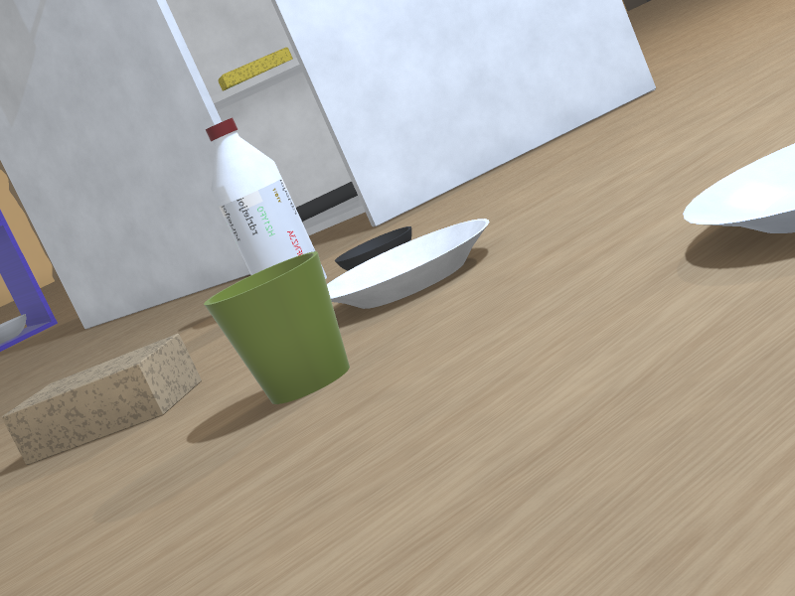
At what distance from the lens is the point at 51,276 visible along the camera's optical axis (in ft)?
13.238

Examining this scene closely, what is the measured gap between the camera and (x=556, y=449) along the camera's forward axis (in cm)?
45.0

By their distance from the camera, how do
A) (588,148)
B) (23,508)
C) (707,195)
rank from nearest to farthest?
(707,195) < (23,508) < (588,148)

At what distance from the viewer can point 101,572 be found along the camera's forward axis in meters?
0.549

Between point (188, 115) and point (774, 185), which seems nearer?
point (774, 185)

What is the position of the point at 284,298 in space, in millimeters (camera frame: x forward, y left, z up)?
(700, 68, 0)

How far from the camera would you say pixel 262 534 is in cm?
50.1

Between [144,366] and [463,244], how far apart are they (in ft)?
0.834

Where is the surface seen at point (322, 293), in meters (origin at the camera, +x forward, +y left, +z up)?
(0.721, 0.047, 0.003)

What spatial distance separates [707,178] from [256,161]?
0.480 meters

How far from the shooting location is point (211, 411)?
0.796 metres

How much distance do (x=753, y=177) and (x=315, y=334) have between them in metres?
0.280

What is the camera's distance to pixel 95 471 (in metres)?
0.771

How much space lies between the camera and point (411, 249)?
3.281 feet

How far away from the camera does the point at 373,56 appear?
1416 mm

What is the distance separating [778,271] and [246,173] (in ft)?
2.246

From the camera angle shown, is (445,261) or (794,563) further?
(445,261)
